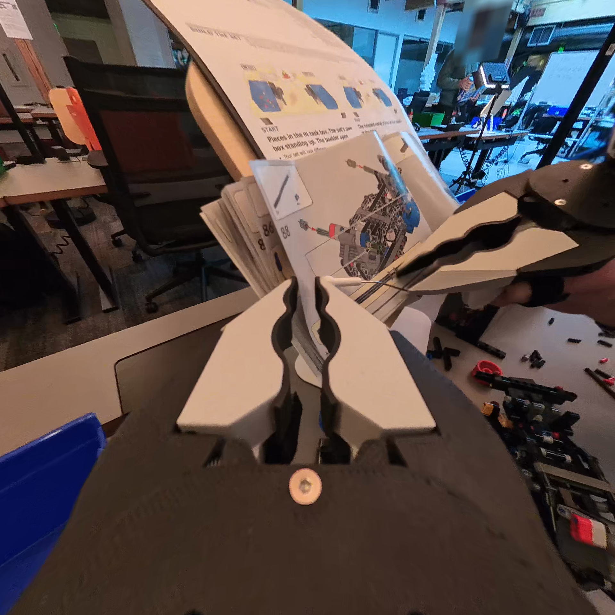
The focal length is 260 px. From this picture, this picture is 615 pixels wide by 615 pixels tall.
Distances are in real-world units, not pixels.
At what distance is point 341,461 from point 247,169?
27.9cm

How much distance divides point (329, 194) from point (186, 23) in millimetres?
144

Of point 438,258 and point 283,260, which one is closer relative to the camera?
point 283,260

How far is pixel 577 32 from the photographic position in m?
4.263

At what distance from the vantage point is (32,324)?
1415mm

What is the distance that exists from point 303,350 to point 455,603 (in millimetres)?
135

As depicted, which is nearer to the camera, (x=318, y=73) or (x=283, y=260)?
(x=283, y=260)

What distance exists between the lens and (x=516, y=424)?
267 millimetres

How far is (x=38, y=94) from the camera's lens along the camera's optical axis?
452.2 cm

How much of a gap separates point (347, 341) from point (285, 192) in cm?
11.0

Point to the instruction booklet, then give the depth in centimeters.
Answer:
[336, 213], 18.4 centimeters

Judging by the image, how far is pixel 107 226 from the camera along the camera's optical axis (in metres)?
2.365

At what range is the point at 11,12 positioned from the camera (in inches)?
139.30

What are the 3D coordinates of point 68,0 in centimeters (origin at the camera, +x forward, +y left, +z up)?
(432.7, 400.5, 514.9)

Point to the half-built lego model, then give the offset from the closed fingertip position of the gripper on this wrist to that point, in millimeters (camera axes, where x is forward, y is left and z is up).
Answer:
(549, 442), offset (99, -235, -147)

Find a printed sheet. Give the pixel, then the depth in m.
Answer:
(293,76), 0.219 m

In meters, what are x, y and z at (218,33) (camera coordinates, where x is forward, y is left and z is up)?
(0.184, 0.064, 0.196)

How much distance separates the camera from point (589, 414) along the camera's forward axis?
1.067 feet

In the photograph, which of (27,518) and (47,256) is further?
(47,256)

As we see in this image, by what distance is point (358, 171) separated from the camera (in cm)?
20.0
